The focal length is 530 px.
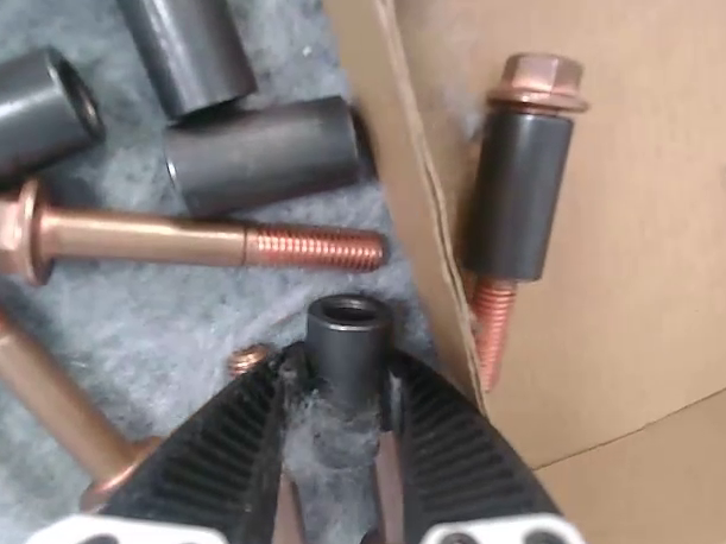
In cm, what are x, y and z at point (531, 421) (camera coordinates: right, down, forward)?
(5.1, 4.5, 16.2)

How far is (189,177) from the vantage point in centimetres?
10.8

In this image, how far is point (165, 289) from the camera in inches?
4.93

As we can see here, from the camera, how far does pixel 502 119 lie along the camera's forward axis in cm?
12.3

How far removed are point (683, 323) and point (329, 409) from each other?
0.12m

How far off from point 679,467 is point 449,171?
0.11 metres

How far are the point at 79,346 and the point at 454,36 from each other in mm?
113

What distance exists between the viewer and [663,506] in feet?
0.46

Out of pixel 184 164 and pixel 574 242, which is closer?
pixel 184 164

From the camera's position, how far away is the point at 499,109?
4.91 inches

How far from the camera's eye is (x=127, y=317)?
12.5 centimetres

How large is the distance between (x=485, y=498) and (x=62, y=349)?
0.320 ft

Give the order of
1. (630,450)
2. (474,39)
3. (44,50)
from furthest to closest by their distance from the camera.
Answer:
(630,450) → (474,39) → (44,50)

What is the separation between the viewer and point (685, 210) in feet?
0.52

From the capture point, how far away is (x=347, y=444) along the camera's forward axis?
0.12 m

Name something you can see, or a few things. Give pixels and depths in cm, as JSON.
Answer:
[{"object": "gripped sleeve", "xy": [347, 347], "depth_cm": 11.3}, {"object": "cardboard box", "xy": [598, 347], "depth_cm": 16.1}]

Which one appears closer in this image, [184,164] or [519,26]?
[184,164]

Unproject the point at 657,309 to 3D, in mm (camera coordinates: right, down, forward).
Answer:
(90, 11, 163)
